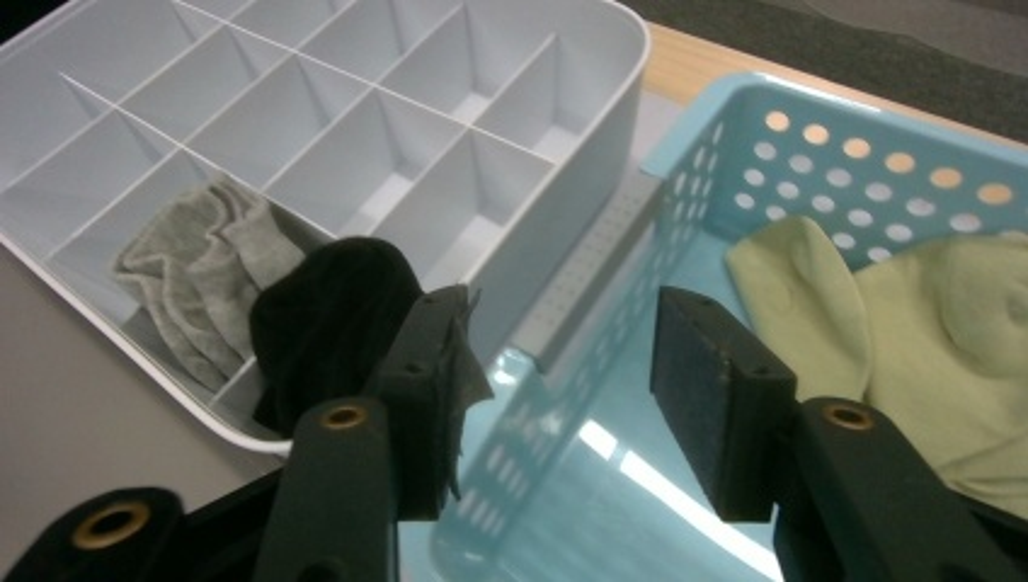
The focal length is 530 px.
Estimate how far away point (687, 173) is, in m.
0.198
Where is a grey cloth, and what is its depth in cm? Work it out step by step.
Pixel: (209, 253)
Edge pixels: (157, 331), (272, 217)
Span in the image = sqrt((272 - 157)^2 + (331 - 217)^2) = 162 px
Physical span: about 5.9 cm
Distance from the camera = focal length * physical span / span in the image = 530 * 5.9 / 162 = 19.3 cm
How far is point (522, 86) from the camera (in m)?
0.264
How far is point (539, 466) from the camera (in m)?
0.201
